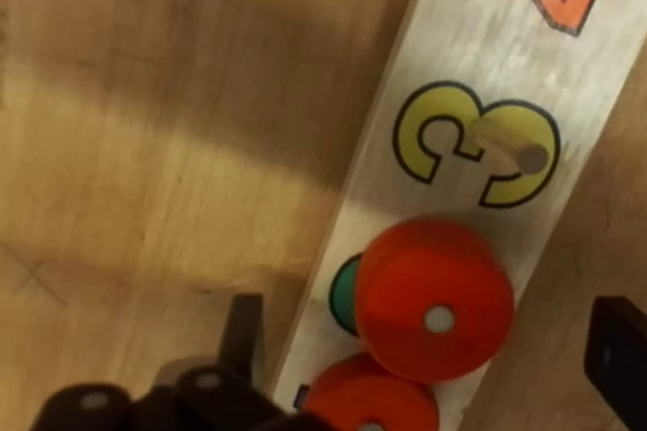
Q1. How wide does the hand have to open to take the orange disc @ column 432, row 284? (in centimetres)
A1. 3.6 cm

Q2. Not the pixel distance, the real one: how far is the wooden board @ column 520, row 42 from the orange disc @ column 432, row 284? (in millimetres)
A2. 59 mm

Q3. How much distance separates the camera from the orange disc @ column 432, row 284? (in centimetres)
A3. 14.8 cm

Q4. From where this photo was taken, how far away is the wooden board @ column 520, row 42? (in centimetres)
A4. 15.1 cm

